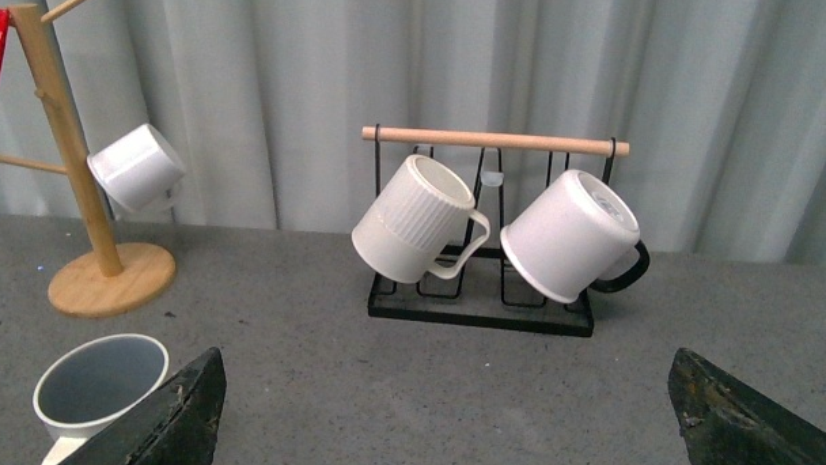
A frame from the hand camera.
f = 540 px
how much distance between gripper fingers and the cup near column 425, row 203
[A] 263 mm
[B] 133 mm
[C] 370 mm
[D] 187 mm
[C]

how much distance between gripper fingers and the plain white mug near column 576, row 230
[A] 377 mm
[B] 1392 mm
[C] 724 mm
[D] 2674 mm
[A]

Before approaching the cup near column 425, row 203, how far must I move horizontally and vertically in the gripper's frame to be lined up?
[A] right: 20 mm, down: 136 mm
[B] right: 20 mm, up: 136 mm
[A]

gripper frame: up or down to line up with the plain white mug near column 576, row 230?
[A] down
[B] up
[A]

